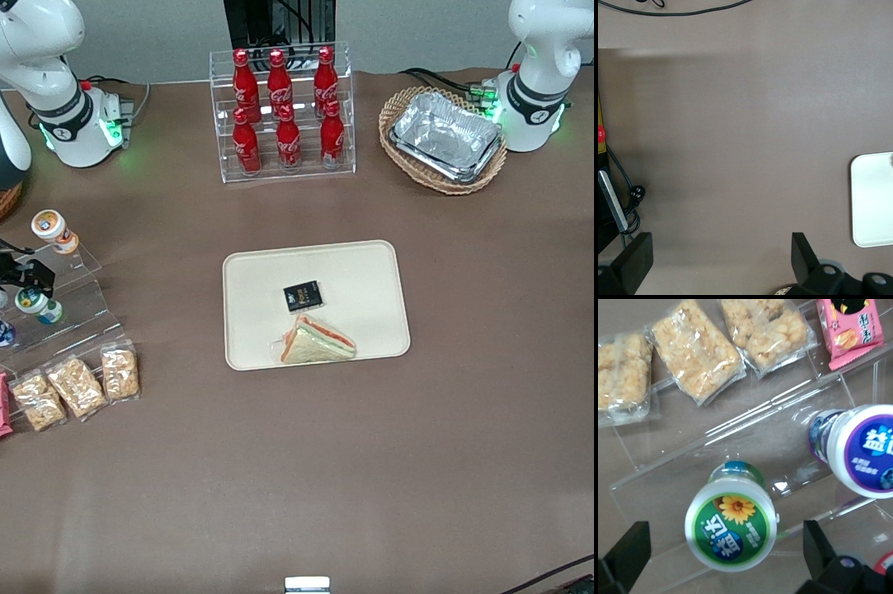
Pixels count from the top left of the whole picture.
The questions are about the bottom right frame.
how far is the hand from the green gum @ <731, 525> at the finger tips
0.2 in.
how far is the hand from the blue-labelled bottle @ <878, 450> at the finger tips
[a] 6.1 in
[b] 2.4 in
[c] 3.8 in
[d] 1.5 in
c
